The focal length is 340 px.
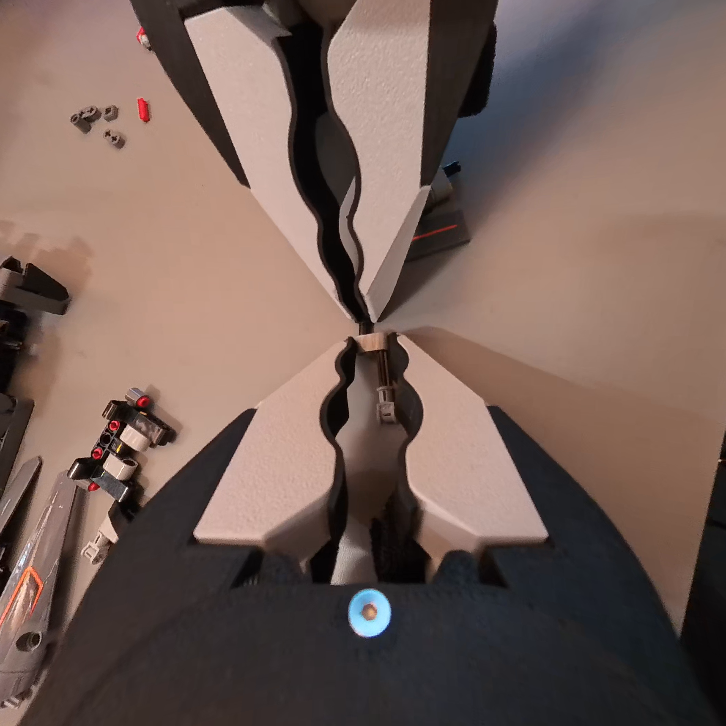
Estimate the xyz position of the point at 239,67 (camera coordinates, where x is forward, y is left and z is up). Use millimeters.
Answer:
(95, 33, 78)

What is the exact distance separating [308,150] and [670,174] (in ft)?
0.473

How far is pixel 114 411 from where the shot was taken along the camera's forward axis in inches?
6.53

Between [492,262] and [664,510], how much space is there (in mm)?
113

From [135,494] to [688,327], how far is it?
253 mm

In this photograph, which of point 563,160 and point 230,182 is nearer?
point 563,160

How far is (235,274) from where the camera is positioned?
184 millimetres

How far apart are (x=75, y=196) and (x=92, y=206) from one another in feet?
0.061

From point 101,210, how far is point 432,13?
22.8 cm

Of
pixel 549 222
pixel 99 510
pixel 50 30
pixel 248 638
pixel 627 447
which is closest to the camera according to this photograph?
pixel 248 638

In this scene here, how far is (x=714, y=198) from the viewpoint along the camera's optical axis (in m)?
0.132

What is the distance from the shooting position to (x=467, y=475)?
7.3cm

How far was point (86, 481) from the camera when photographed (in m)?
0.171

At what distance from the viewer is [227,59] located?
9.5cm

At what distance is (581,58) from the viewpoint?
0.518 feet

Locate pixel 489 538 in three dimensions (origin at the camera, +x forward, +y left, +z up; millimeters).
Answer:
(61, -23, -32)

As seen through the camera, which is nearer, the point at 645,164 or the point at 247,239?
the point at 645,164

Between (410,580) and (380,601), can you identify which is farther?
(410,580)

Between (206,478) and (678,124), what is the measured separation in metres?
0.216

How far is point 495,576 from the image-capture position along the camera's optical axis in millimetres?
56

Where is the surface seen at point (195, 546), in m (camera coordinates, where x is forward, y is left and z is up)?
(0.061, 0.030, -0.033)

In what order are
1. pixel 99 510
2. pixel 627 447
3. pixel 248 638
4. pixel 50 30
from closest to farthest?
pixel 248 638, pixel 627 447, pixel 99 510, pixel 50 30

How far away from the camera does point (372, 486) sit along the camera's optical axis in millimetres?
143
